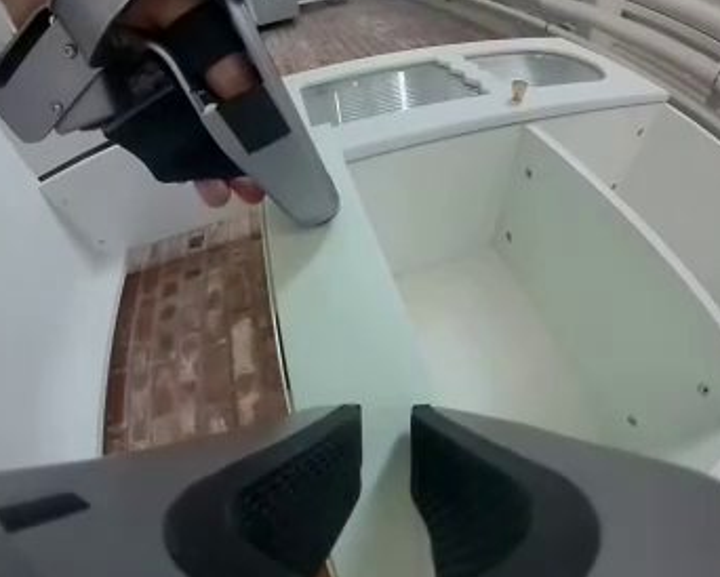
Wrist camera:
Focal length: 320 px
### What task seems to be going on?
Someone seems to be assembling or handling a white cabinet using hand-held grippers.

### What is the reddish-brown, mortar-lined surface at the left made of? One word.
Brick

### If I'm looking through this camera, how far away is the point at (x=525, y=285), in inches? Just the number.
18.1

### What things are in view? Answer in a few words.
White cabinet, two grippers, fingers, brick surface, pale pipes

